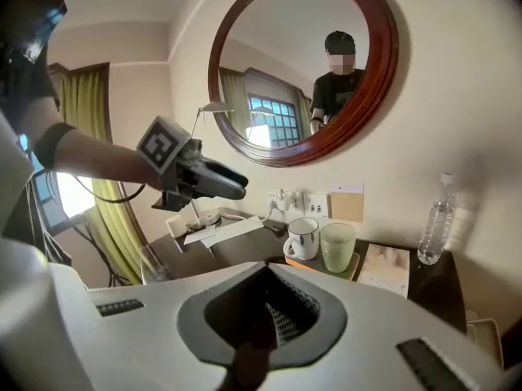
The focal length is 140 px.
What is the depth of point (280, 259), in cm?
39.1
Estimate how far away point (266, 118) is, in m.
0.484
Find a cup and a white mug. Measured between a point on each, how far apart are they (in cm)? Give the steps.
Cup: at (337, 238), depth ≈ 30.4 cm
White mug: at (300, 244), depth ≈ 31.9 cm
Gap across the image ≈ 8.9 cm
Depth gap = 31.9 - 30.4 = 1.5 cm
Straight-line distance = √(gap across the image² + depth gap²) = √(8.9² + 1.5²) = 9.0 cm
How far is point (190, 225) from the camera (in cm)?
68.1
